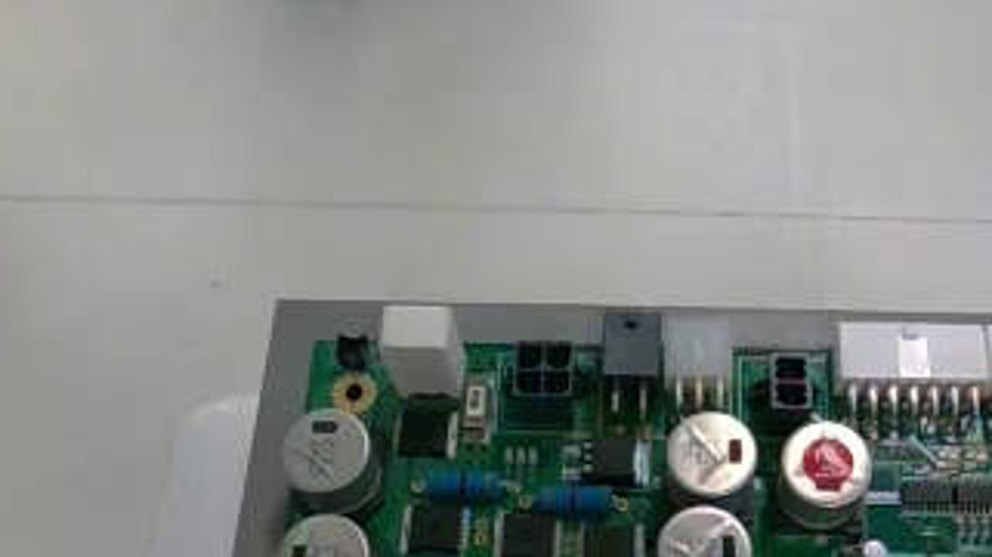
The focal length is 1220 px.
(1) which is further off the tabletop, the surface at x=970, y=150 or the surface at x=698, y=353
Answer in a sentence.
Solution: It's the surface at x=698, y=353.
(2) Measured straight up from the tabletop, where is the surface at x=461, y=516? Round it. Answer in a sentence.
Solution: It's 14 centimetres up.
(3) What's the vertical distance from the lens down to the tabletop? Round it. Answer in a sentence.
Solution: It's 37 centimetres up.
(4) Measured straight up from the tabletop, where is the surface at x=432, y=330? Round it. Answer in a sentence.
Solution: Its height is 16 centimetres.
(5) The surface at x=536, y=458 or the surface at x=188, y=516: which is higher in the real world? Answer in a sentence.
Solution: It's the surface at x=536, y=458.
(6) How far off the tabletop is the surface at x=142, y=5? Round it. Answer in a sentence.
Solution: It's 0 centimetres up.
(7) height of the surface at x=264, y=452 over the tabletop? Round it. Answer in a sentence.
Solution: Its height is 14 centimetres.
